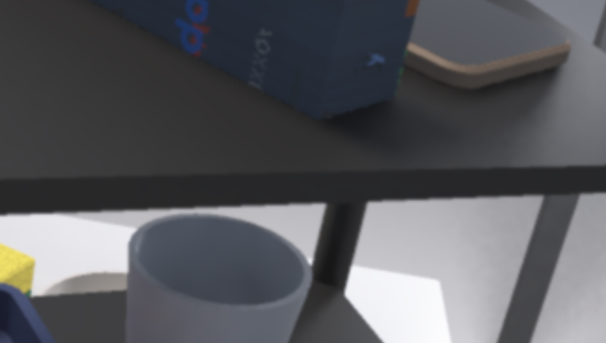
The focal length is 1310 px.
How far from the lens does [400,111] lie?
0.39m

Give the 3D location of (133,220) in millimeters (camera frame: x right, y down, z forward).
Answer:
(-339, 99, 2640)

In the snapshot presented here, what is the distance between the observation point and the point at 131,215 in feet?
8.72

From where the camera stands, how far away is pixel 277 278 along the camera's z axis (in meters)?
0.52

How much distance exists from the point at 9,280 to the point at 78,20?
1.807 feet

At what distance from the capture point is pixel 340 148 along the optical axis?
35.5cm

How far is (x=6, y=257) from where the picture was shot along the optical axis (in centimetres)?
93.6

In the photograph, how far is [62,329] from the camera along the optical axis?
581 mm

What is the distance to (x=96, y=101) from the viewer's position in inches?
13.77

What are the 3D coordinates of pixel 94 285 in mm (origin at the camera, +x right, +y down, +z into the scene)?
(-146, 80, 927)

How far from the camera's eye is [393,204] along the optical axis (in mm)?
2947

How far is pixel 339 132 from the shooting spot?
1.194ft

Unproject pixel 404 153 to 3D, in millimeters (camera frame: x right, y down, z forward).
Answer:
(28, -5, 360)
